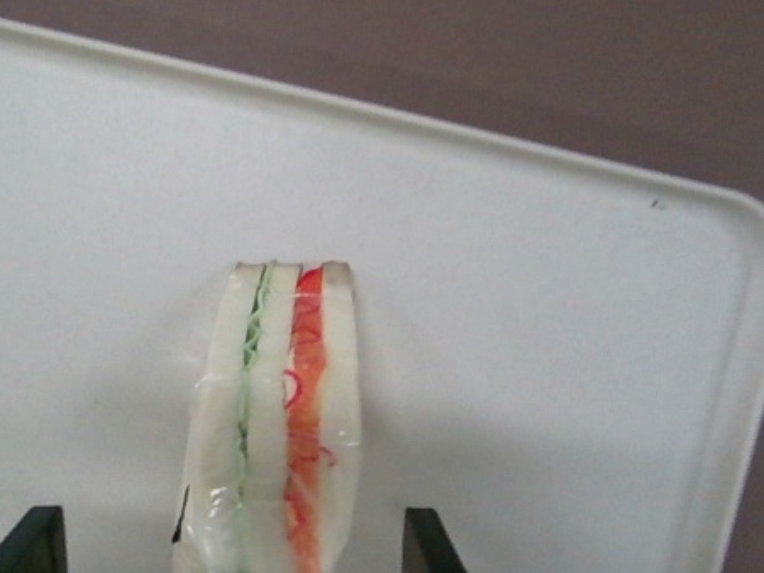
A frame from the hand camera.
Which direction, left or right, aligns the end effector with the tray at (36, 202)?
Pretty sure it's left.
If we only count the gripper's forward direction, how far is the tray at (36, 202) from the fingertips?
Roughly 0.110 metres ahead of the tips.
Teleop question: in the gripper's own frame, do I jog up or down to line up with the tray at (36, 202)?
It's up in the gripper's frame.
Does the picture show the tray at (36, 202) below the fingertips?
No.
